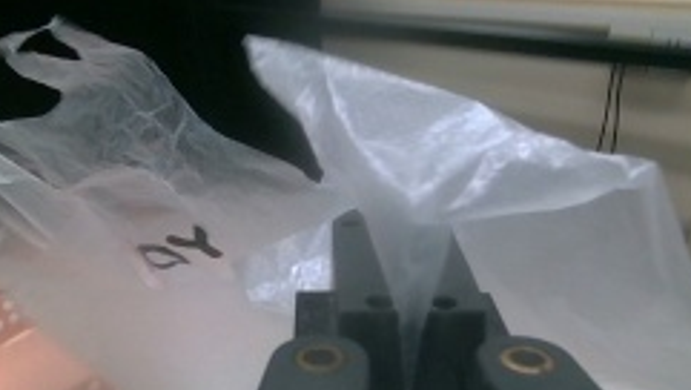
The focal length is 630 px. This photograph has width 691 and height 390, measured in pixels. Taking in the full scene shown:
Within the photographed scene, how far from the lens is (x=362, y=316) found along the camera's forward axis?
3.17 inches

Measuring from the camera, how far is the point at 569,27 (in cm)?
141.3

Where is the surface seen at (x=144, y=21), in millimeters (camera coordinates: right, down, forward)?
(-535, -461, 1662)

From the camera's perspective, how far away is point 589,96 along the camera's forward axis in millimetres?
1449

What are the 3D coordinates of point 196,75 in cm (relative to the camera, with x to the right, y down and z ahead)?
(-40.6, -32.3, 169.9)

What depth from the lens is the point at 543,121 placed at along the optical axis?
1.54m

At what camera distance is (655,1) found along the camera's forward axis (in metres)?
1.31

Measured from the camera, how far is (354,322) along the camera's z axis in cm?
8.0

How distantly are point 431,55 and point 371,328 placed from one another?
1615 mm

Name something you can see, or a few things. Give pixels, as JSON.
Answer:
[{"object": "film", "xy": [497, 222]}]

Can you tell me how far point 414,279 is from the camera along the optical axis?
90mm

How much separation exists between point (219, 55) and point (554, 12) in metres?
0.84

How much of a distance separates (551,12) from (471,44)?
33.2 centimetres

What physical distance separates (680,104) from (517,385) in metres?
1.48

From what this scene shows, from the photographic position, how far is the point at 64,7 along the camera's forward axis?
147.5cm
